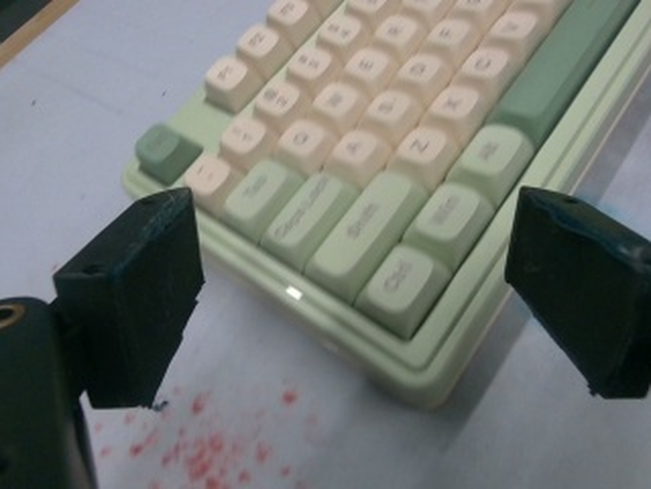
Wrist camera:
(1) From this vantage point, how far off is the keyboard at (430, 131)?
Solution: 135 mm
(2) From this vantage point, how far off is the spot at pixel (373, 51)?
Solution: 160 mm
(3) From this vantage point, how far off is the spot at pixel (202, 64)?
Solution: 248 mm
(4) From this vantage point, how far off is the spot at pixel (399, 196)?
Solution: 128 mm
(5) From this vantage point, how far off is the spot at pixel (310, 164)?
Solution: 146 mm
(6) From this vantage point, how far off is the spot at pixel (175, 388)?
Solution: 152 mm
